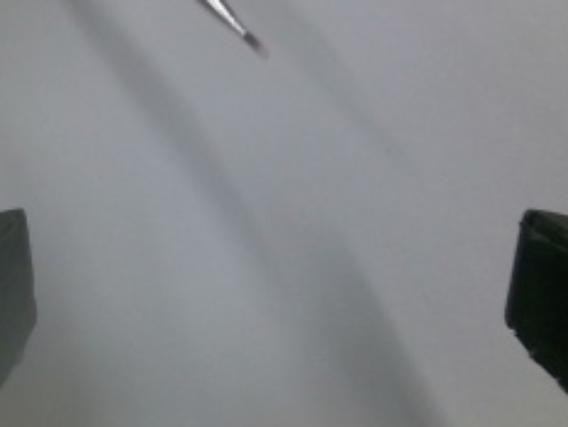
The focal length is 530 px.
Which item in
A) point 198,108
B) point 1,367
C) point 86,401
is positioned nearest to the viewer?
point 1,367

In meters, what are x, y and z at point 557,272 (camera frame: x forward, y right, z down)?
(0.088, 0.042, 0.009)

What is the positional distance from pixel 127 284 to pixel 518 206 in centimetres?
12.2

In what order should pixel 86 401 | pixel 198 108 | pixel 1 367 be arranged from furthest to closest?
pixel 198 108 > pixel 86 401 > pixel 1 367

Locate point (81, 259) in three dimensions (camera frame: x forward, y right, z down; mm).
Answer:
(164, -65, 15)

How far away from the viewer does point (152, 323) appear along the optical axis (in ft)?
0.520

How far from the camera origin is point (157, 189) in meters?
0.171

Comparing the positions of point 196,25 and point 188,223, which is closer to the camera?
point 188,223

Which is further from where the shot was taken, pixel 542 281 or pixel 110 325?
pixel 110 325

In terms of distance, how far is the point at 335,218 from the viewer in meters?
0.169

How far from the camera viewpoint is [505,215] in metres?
0.169

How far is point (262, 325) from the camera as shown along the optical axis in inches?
6.26

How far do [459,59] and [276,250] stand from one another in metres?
0.090

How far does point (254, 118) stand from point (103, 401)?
0.331 feet

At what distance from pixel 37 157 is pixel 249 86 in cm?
7.7

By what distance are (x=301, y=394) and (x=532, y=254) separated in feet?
0.274

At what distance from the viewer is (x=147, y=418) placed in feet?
0.494

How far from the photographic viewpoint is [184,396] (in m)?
0.153

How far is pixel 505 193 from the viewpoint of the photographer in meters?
0.171

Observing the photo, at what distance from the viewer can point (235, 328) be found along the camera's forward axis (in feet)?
0.521

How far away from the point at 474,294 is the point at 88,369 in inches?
4.56

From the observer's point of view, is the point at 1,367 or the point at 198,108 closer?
the point at 1,367

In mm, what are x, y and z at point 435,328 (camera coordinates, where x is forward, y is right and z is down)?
(159, 43, 33)
